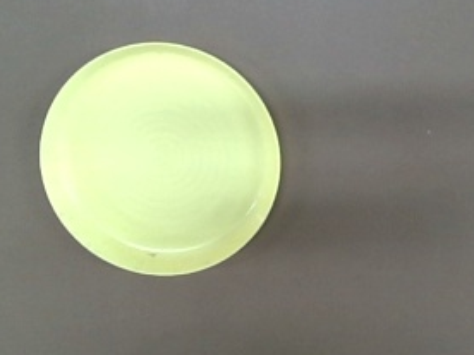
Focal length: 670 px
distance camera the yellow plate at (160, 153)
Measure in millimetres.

It's 528 millimetres away.

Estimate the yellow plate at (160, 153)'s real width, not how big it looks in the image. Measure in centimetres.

18.7 centimetres, roughly.

